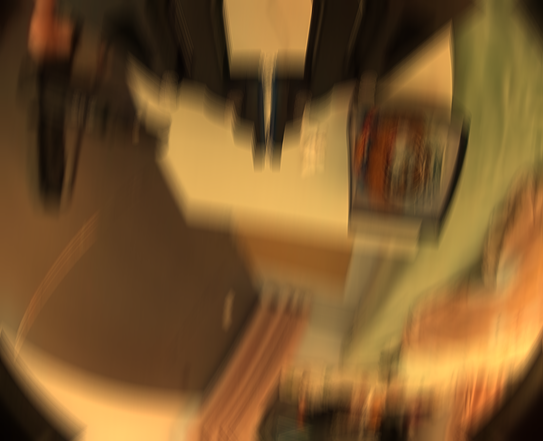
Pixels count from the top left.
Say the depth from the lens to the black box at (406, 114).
0.126 m
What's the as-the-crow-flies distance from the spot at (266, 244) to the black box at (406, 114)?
1.148 m
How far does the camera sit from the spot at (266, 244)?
1.226 m
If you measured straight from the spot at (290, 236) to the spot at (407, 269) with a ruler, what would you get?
0.791 m
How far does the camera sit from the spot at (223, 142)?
0.287 m
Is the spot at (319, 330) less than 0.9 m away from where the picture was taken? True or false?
False
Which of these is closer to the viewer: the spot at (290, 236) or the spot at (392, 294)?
The spot at (392, 294)
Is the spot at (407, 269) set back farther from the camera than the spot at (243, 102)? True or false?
True
